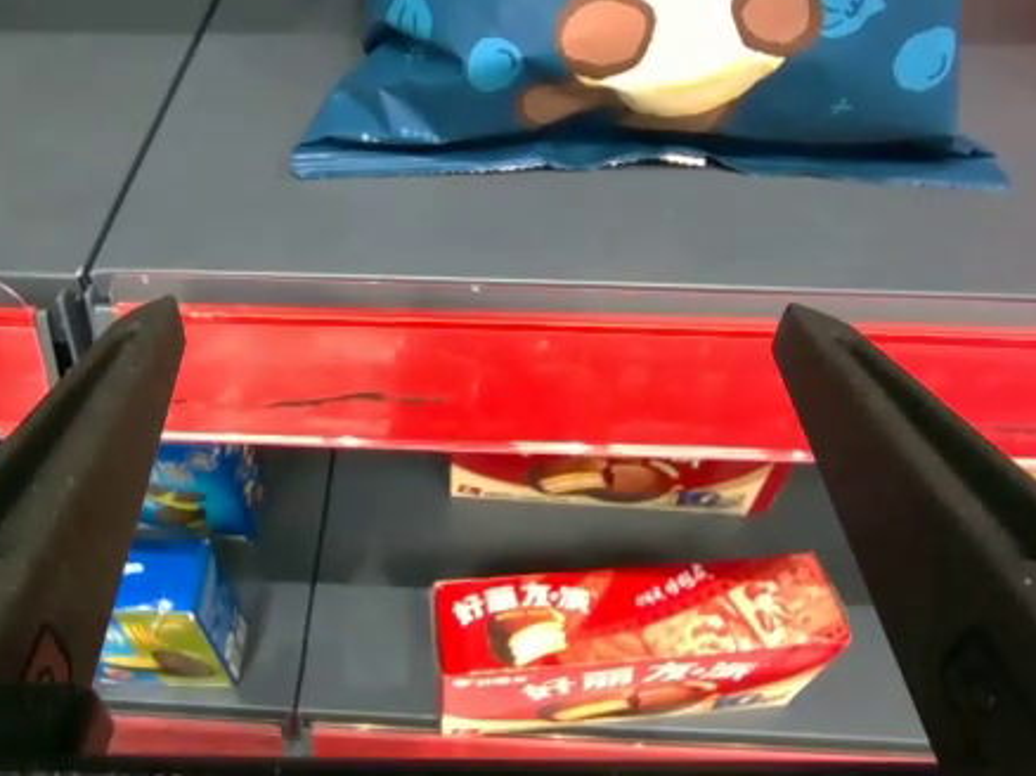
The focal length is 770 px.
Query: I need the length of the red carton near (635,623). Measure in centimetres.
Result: 24.6 cm.
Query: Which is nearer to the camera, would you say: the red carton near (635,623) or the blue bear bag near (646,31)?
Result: The blue bear bag.
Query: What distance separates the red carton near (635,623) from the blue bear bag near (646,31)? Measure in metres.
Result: 0.369 m.
